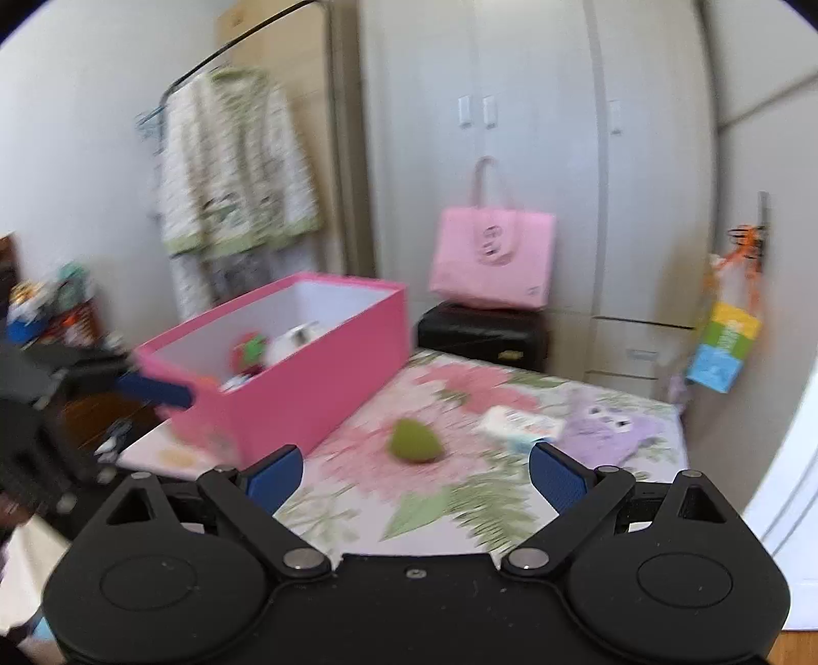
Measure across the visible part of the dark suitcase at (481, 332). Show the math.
Actual size ≈ 34.7 cm
Opposite edges: (419, 322), (546, 343)
Apparent size = √((546 − 419)² + (343 − 322)²) = 129 px
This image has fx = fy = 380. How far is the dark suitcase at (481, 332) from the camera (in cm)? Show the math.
Depth = focal length × actual size / apparent size = 380 × 34.7 / 129 = 102.2 cm
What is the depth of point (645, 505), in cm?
7.4
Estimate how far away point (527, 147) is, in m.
0.905
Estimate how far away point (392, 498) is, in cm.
31.2
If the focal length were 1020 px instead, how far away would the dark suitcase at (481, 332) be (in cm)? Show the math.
Depth = focal length × actual size / apparent size = 1020 × 34.7 / 129 = 274.4 cm
